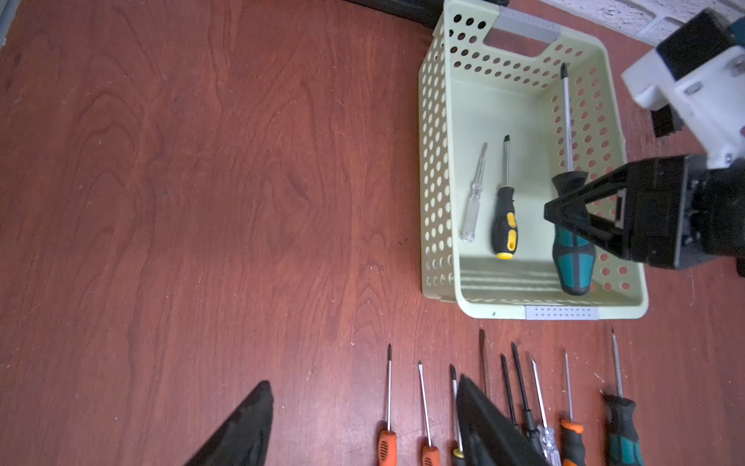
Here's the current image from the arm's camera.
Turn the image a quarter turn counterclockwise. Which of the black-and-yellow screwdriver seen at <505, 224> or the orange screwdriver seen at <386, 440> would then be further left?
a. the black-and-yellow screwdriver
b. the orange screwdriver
a
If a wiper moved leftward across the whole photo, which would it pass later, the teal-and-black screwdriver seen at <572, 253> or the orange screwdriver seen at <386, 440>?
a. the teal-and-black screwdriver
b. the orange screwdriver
b
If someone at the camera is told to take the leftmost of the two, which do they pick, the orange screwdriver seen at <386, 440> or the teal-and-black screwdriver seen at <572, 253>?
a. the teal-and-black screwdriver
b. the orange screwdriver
b
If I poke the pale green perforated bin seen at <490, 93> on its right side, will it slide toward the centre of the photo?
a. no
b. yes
b
